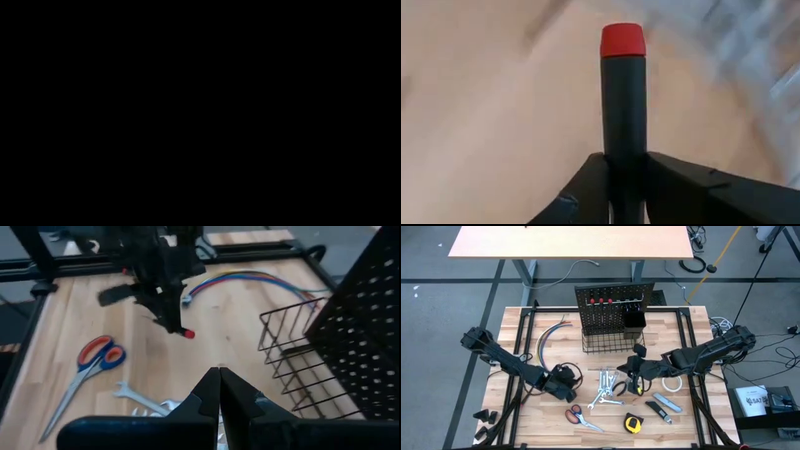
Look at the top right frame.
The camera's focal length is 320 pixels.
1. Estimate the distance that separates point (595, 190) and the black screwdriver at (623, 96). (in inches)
1.2
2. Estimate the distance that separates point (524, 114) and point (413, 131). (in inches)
2.2
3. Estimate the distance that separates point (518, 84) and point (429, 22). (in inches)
2.5
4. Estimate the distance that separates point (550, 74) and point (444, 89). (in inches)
2.3
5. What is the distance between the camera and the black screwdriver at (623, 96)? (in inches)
3.7
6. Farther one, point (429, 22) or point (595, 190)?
point (429, 22)
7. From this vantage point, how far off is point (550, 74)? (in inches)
7.4
